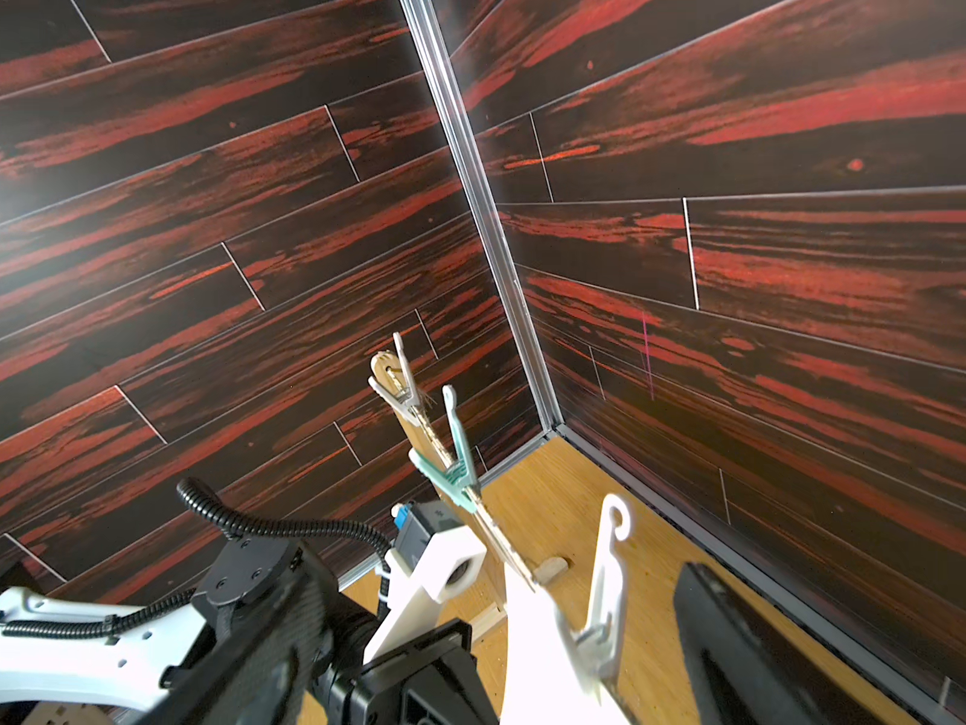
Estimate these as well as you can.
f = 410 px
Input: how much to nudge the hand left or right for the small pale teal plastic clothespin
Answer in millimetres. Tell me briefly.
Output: Best guess: 25 millimeters left.
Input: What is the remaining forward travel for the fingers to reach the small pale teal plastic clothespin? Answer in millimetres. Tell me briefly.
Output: Around 137 millimeters forward.
